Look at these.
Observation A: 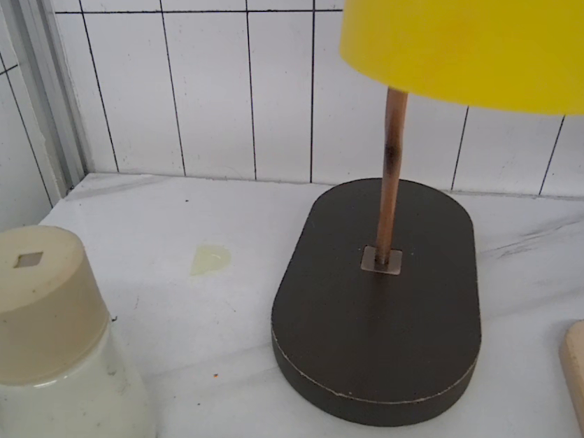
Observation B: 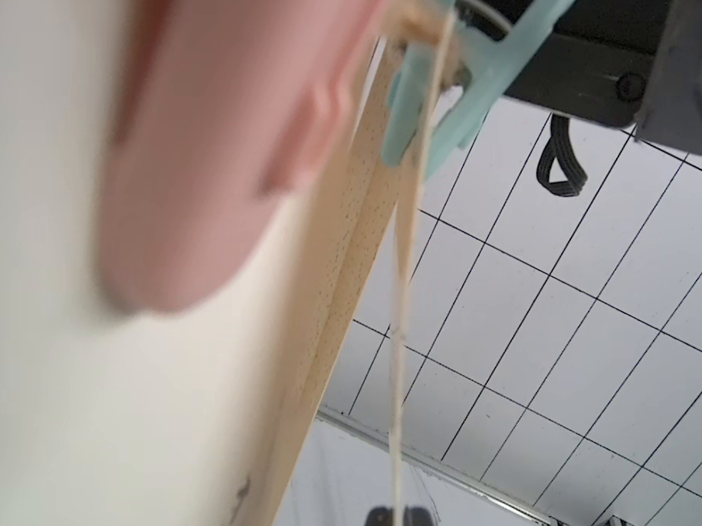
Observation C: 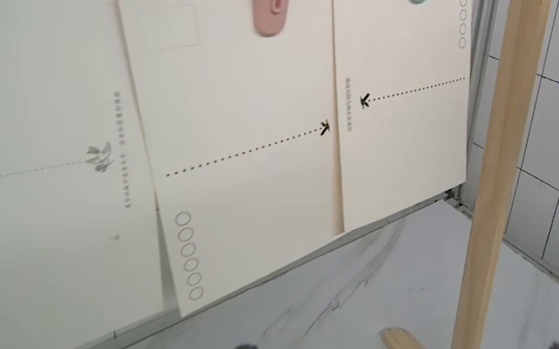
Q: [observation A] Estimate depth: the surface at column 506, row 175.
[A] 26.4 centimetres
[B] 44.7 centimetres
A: B
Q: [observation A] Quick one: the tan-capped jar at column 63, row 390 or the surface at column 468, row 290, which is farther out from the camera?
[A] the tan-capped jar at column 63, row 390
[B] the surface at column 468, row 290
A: B
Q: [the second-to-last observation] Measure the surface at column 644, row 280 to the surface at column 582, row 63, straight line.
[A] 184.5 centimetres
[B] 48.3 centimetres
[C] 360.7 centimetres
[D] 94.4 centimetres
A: B
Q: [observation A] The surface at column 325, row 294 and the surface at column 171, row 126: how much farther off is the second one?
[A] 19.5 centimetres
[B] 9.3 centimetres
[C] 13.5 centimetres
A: A
